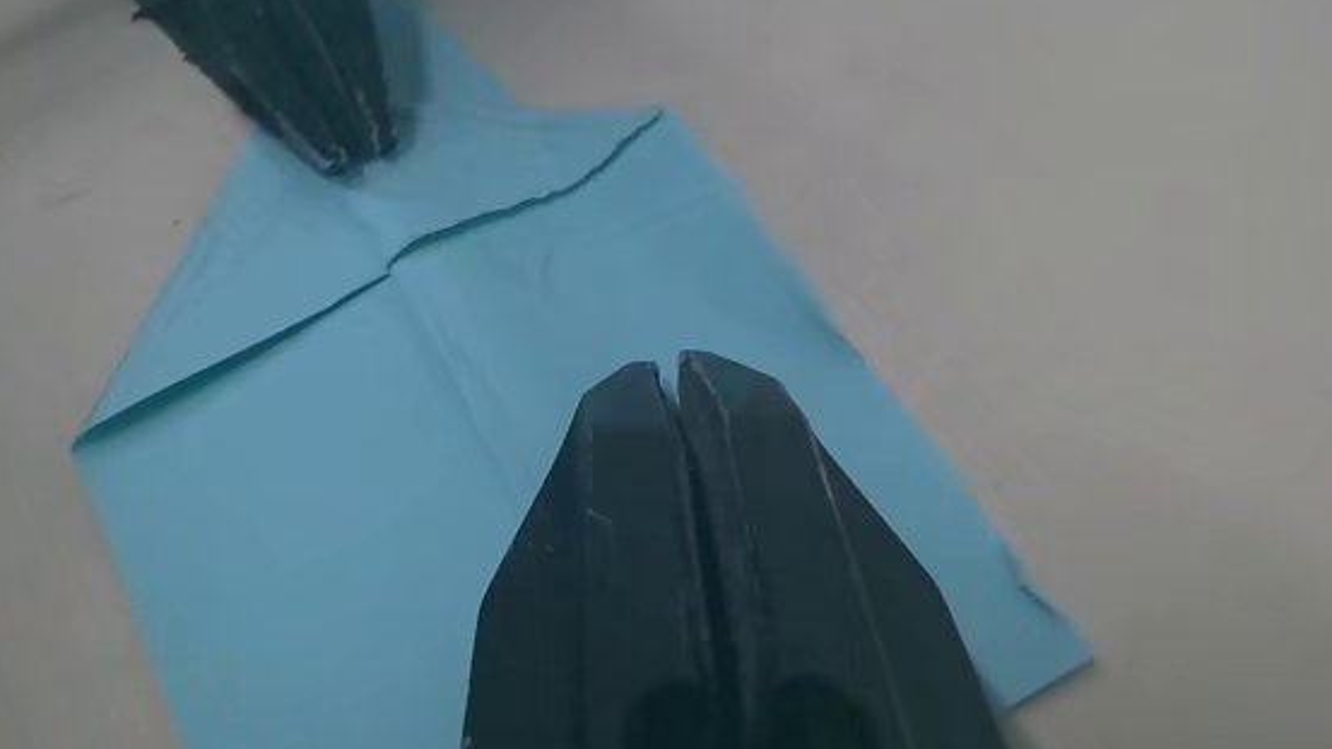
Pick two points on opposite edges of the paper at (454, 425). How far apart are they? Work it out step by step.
Physical size ≈ 8.4 cm
Edges: (114, 553), (811, 292)
Size in the image = sqrt((811 - 114)^2 + (553 - 292)^2) = 744 px
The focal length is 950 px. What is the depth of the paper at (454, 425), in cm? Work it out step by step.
Depth = focal length * physical size / size in the image = 950 * 8.4 / 744 = 10.7 cm
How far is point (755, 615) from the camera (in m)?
0.060
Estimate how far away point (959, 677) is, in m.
0.060
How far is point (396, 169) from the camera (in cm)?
12.5
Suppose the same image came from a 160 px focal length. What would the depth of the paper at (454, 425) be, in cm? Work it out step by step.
Depth = focal length * physical size / size in the image = 160 * 8.4 / 744 = 1.8 cm
